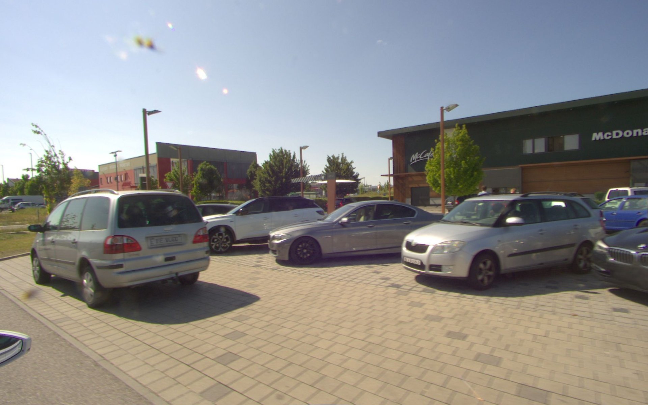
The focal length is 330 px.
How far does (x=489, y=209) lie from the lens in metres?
7.12

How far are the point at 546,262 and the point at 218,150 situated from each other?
71081mm

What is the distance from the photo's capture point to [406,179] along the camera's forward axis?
137ft

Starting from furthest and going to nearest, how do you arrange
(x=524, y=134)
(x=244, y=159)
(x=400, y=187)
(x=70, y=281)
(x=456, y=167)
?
1. (x=244, y=159)
2. (x=400, y=187)
3. (x=524, y=134)
4. (x=456, y=167)
5. (x=70, y=281)

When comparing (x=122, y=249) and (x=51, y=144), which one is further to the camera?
(x=51, y=144)

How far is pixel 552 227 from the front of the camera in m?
5.81

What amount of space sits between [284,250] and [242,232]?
9.47 ft

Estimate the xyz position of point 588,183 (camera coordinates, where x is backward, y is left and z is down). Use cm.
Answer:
(-3085, -2458, -231)

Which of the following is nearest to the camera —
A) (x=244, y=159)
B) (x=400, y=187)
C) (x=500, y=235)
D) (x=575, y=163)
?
(x=500, y=235)

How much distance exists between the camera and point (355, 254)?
8.01m

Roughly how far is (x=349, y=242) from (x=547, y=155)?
109ft

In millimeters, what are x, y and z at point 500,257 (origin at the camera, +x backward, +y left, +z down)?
(-5412, -2871, 769)

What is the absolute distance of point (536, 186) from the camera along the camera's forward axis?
109 ft

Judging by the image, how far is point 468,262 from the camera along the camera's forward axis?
5.17 meters

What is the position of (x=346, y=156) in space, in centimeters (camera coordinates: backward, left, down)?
(-4140, -277, -622)

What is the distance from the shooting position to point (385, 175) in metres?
41.7

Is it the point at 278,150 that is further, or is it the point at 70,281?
the point at 278,150

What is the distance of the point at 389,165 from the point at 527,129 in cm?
1432

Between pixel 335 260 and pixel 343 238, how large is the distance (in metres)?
0.65

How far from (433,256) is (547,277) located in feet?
8.11

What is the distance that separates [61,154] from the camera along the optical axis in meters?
19.7

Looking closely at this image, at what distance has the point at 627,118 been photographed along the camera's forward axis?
2902 centimetres

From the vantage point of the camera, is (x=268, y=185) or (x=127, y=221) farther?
(x=268, y=185)
